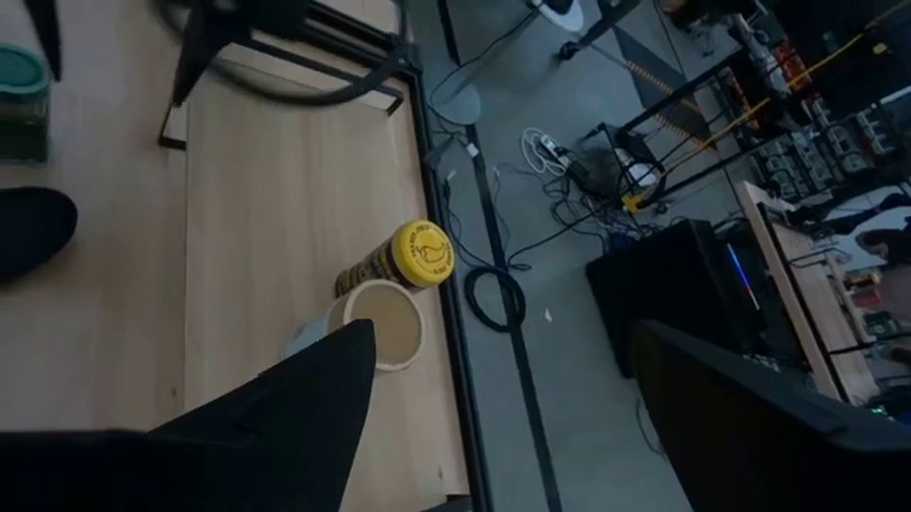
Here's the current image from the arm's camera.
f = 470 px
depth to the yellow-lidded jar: 12.9 inches
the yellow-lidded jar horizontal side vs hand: left
